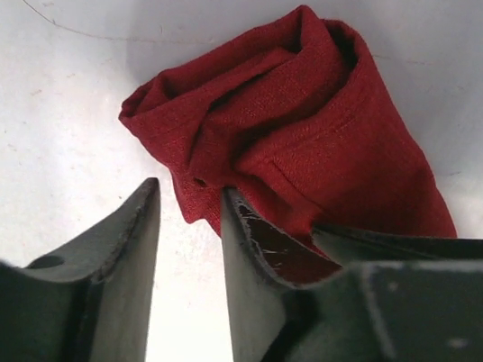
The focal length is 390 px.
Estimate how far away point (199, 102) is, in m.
0.132
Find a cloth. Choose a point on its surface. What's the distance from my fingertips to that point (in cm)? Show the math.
Where the fingertips would meet: pixel (188, 193), depth: about 14.9 cm
Cloth: pixel (268, 119), depth: about 13.4 cm
Ahead = object depth - fingertip depth = 13.4 - 14.9 = -1.5 cm
Right of the fingertips: about 2.8 cm
Down from the fingertips: about -2.8 cm
Total distance = sqrt(ahead^2 + right^2 + down^2) = sqrt((-1.5)^2 + 2.8^2 + (-2.8)^2) = 4.2 cm
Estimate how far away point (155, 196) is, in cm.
13.2
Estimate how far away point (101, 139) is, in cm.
17.6
